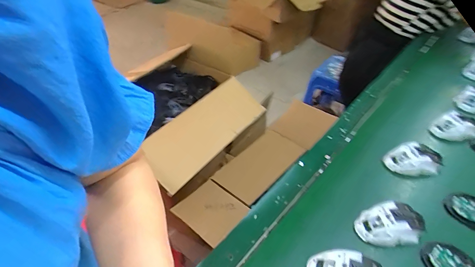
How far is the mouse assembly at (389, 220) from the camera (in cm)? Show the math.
Edges: (353, 227), (424, 220)
Actual span ~ 12.1 cm
Apparent span = sqrt((424 - 353)**2 + (227 - 220)**2) = 71 px
Focal length ~ 300 px
Depth = focal length * actual span / apparent span = 300 * 12.1 / 71 = 51.1 cm
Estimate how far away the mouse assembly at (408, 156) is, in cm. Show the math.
Edges: (386, 153), (440, 170)
Actual span ~ 11.6 cm
Apparent span = sqrt((440 - 386)**2 + (170 - 153)**2) = 57 px
Depth = focal length * actual span / apparent span = 300 * 11.6 / 57 = 61.1 cm
